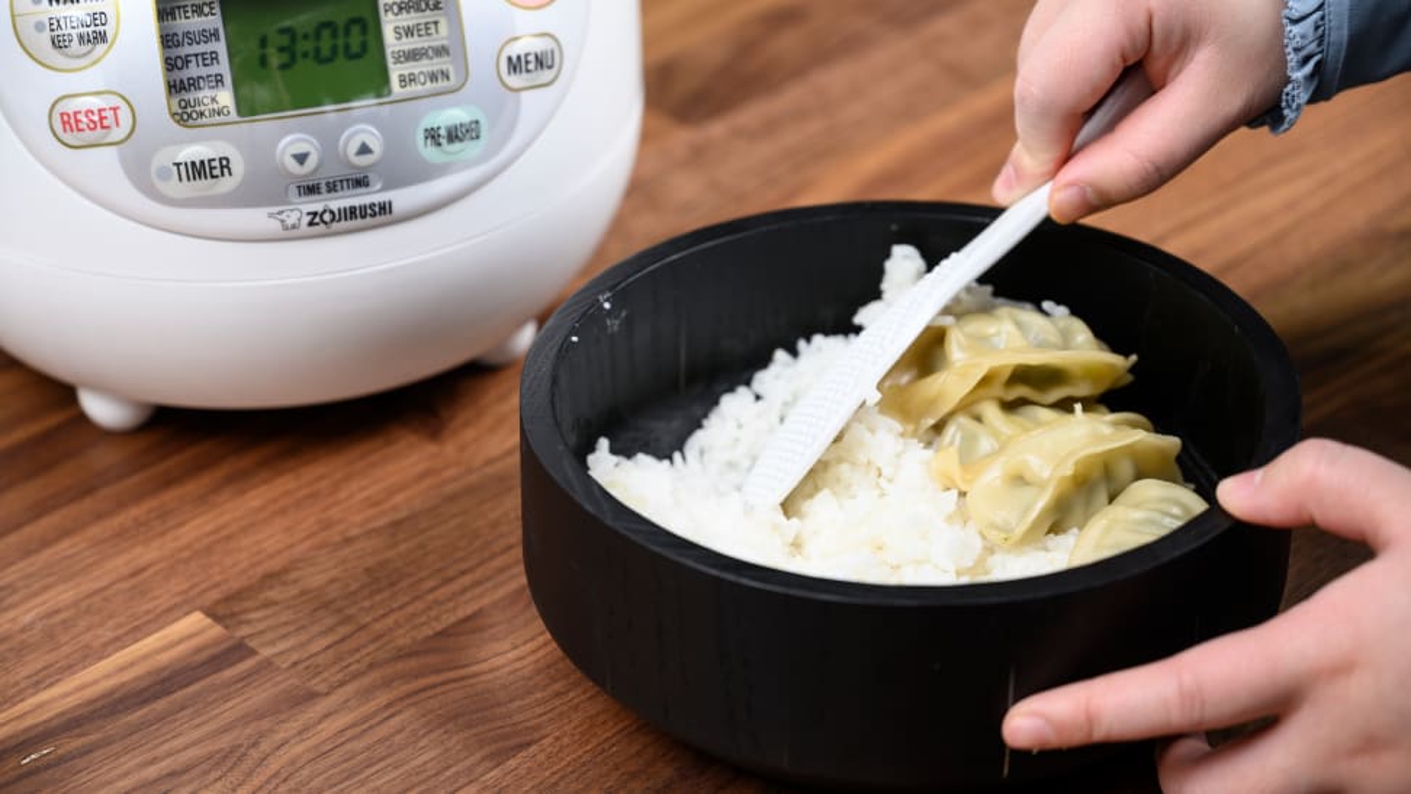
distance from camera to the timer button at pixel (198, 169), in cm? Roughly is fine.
Depth: 61 centimeters.

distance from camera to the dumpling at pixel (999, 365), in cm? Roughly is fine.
Depth: 62 centimeters.

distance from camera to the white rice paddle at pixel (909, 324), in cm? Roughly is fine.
Depth: 62 centimeters.

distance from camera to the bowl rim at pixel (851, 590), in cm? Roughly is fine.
Depth: 51 centimeters.

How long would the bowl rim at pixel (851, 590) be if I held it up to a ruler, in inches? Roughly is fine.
My estimate is 7 inches.

